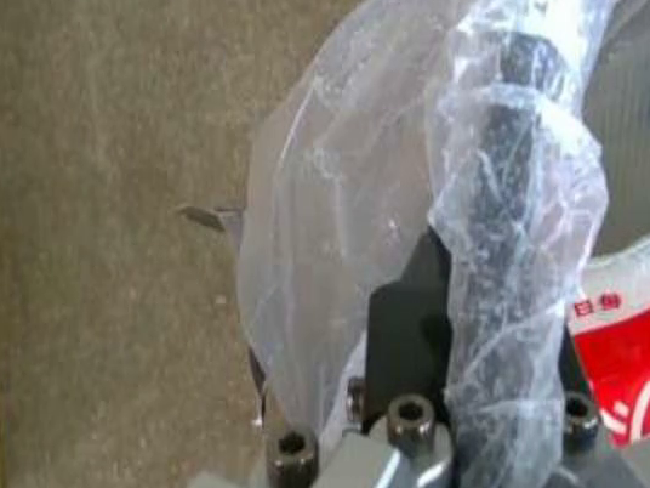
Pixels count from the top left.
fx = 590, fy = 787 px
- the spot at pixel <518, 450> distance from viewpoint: 9 centimeters
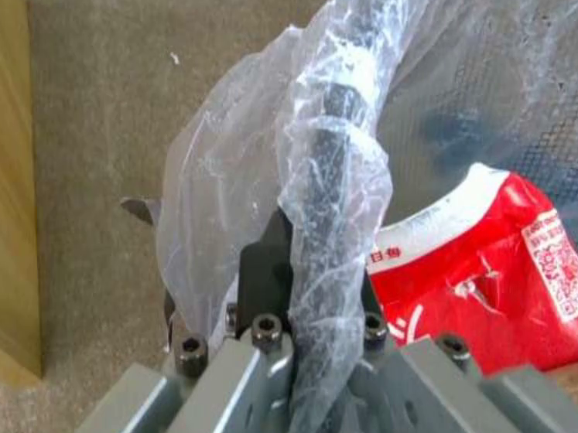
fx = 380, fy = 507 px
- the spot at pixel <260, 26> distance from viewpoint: 55 centimeters
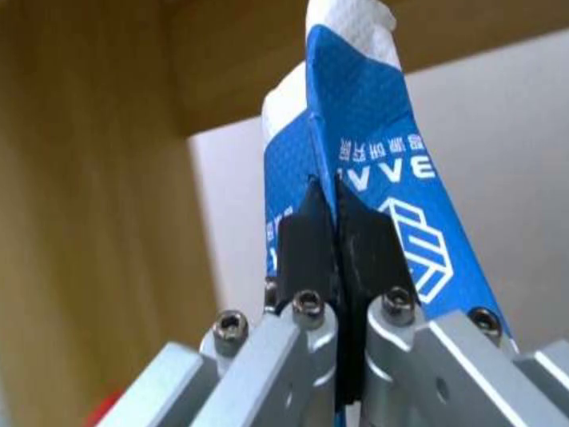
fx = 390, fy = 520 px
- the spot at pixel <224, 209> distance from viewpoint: 101 centimeters
